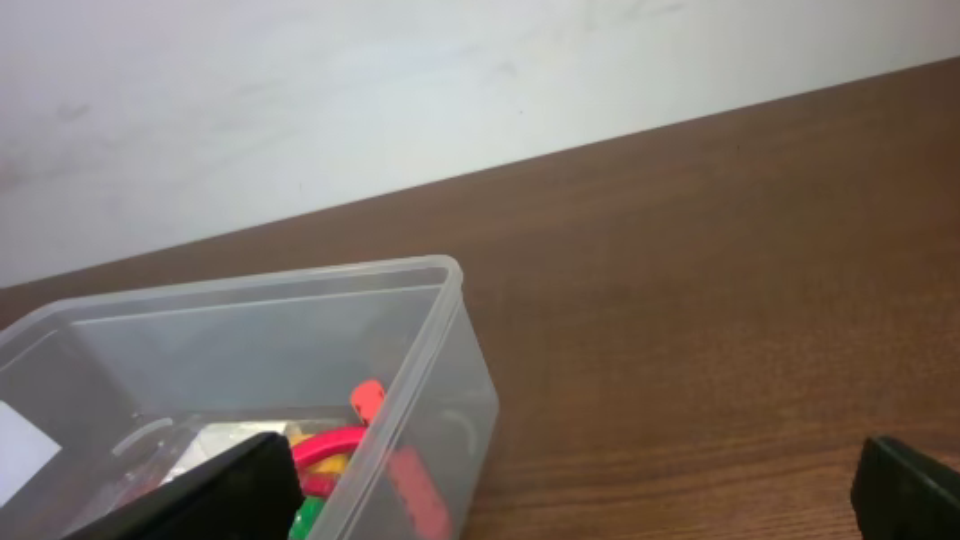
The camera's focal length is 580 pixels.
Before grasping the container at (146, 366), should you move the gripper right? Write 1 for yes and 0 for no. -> 0
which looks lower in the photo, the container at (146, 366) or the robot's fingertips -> The robot's fingertips.
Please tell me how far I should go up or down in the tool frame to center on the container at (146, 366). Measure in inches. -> Down by 6.4 inches.
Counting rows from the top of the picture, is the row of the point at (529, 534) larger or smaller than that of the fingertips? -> Larger.
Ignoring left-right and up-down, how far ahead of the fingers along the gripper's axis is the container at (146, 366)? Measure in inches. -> 9.7 inches.
